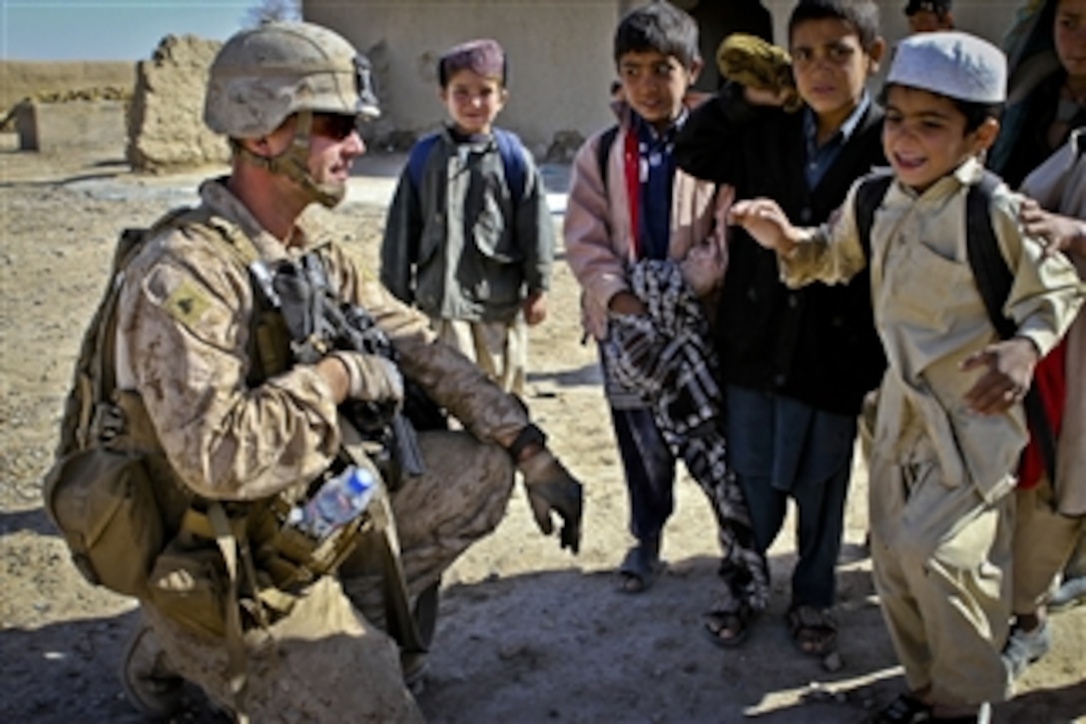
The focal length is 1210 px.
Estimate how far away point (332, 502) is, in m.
2.854
